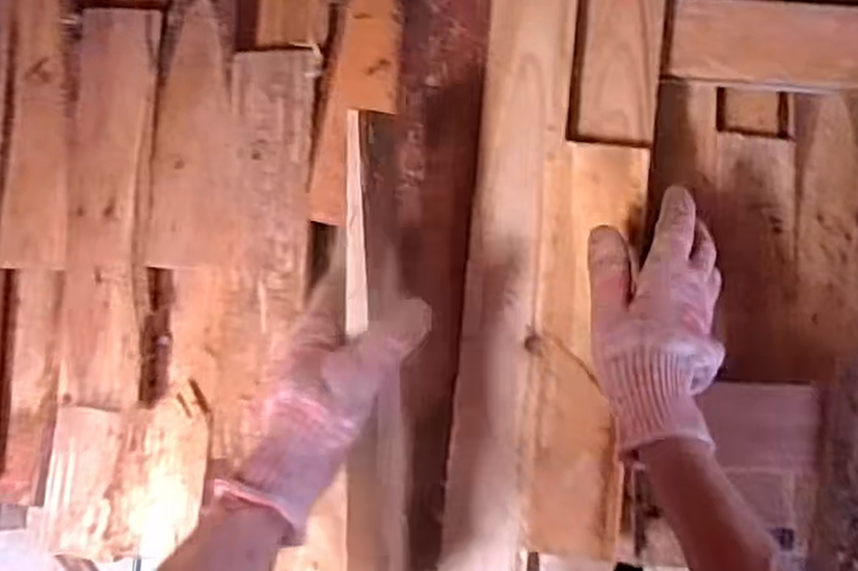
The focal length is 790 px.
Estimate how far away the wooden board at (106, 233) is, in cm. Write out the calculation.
Endpoints: (121, 7), (93, 409)
Physical size ≈ 31.5 cm
Size in the image = √((121 − 93)² + (409 − 7)²) = 403 px
Distance from the camera = focal length × physical size / size in the image = 790 × 31.5 / 403 = 61.7 cm
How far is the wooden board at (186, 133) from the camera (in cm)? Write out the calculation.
Endpoints: (203, 0), (179, 270)
Physical size ≈ 21.4 cm
Size in the image = √((203 − 179)² + (270 − 0)²) = 271 px
Distance from the camera = focal length × physical size / size in the image = 790 × 21.4 / 271 = 62.4 cm
